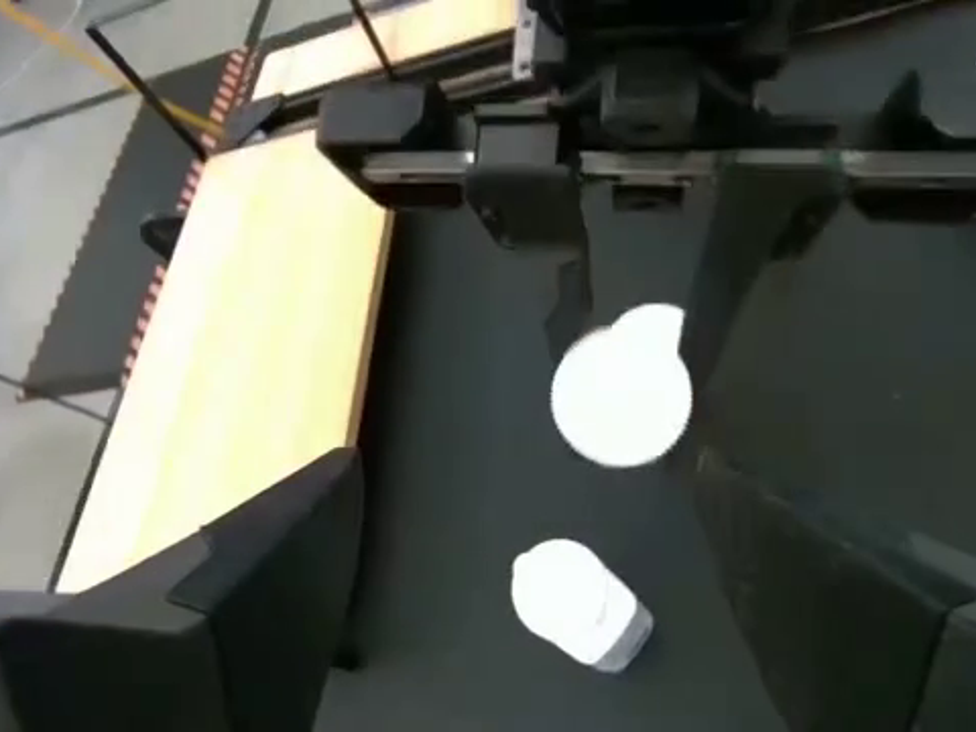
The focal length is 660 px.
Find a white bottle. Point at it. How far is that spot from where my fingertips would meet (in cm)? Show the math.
Where the fingertips would meet: pixel (532, 488), depth ≈ 11.0 cm
White bottle: pixel (580, 611), depth ≈ 25.8 cm
Ahead = object depth - fingertip depth = 25.8 - 11.0 = 14.8 cm
Right of the fingertips ≈ 3.3 cm
Down from the fingertips ≈ 7.4 cm
Total distance = √(ahead² + right² + down²) = √(14.8² + 3.3² + 7.4²) = 16.9 cm
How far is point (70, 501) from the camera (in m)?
1.763
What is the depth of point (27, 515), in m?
1.804
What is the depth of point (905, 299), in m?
0.348
